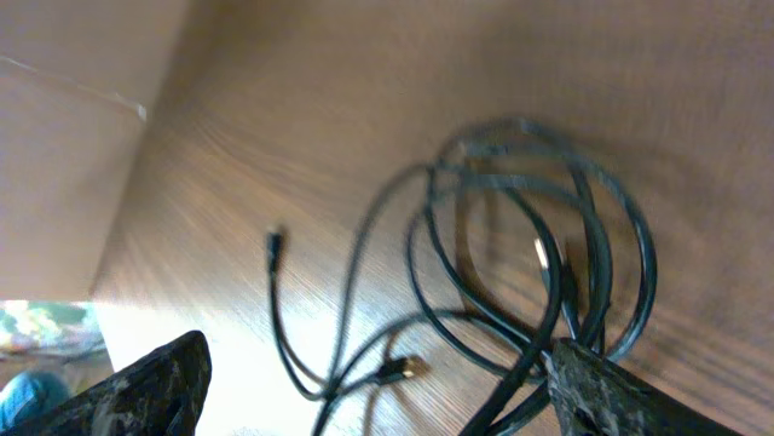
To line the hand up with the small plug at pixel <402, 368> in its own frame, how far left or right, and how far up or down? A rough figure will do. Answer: Right: 1cm; down: 13cm.
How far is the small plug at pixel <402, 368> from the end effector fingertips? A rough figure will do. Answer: 17cm.
